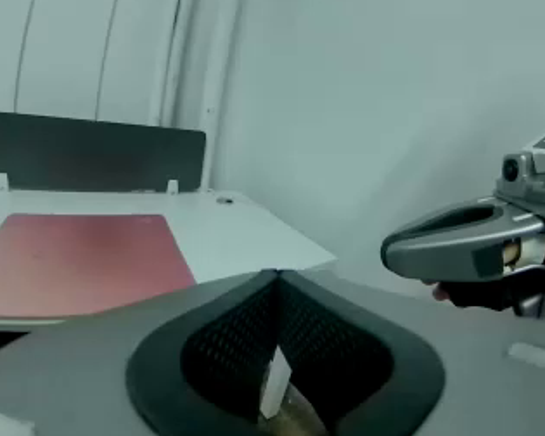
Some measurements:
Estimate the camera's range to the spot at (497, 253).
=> around 13.0 centimetres
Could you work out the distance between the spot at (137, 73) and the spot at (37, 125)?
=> around 40.4 centimetres
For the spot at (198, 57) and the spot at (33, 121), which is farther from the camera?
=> the spot at (198, 57)
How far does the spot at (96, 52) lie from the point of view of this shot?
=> around 69.8 centimetres
